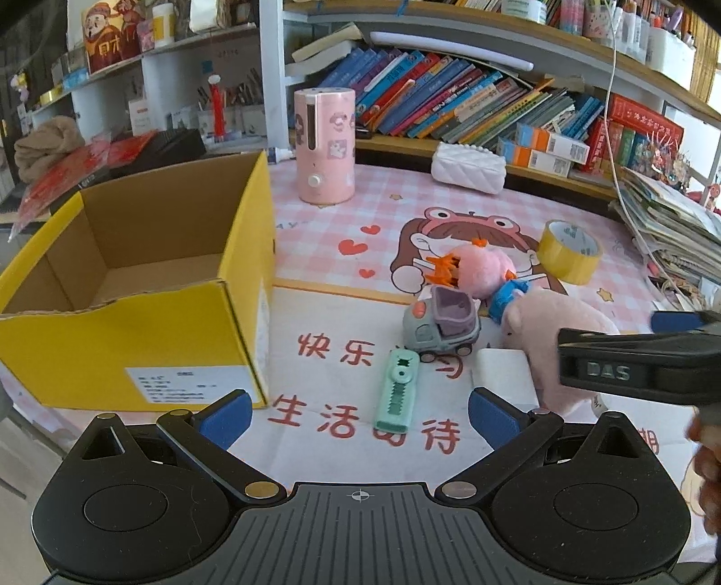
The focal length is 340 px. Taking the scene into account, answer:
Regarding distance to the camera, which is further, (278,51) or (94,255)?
(278,51)

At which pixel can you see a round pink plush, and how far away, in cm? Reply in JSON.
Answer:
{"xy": [482, 270], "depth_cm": 28.2}

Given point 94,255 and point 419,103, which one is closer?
point 94,255

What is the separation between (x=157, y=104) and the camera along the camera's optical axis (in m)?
0.63

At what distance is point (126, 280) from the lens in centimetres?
32.7

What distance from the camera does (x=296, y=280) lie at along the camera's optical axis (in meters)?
0.33

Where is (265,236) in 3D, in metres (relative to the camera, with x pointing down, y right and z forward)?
(-0.066, -0.087, 0.287)

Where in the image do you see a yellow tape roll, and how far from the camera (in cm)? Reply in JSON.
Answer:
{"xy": [570, 252], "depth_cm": 32.6}

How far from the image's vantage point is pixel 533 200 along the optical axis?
51.1cm

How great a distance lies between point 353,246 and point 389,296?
91mm

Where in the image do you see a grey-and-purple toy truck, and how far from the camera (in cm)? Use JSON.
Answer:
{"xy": [444, 326], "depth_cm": 23.7}

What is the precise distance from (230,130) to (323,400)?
0.78 m

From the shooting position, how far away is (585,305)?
0.21 meters

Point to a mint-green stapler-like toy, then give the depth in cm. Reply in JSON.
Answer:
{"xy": [397, 389], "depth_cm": 22.4}

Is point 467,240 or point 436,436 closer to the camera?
point 436,436

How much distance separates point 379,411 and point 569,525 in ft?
0.57

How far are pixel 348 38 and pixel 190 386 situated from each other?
2.074ft

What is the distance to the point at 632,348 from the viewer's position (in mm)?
113

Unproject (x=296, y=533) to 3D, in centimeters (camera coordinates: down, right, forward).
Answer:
(3.8, -1.1, 4.8)

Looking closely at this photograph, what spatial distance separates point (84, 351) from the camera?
160 mm

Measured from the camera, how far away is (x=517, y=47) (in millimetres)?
464
